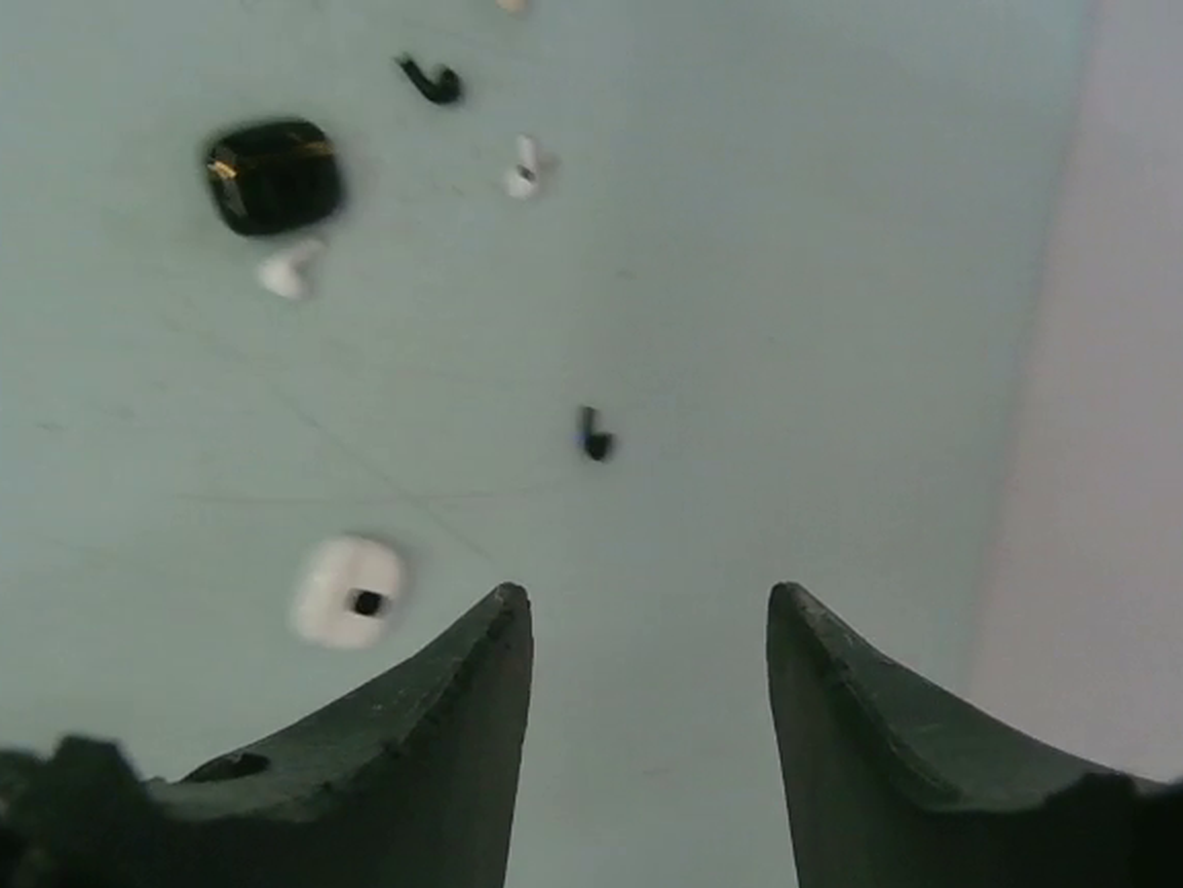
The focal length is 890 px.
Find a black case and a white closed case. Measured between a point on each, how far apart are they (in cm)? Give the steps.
Black case: pixel (274, 175), depth ≈ 35.8 cm
White closed case: pixel (346, 590), depth ≈ 41.0 cm
Difference in the image plane ≈ 17.5 cm
Depth difference = 41.0 − 35.8 = 5.2 cm
Distance = √(difference in the image plane² + depth difference²) = √(17.5² + 5.2²) = 18.3 cm
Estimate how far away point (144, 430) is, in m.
0.37
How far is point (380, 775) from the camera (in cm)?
7.5
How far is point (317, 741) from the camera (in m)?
0.08
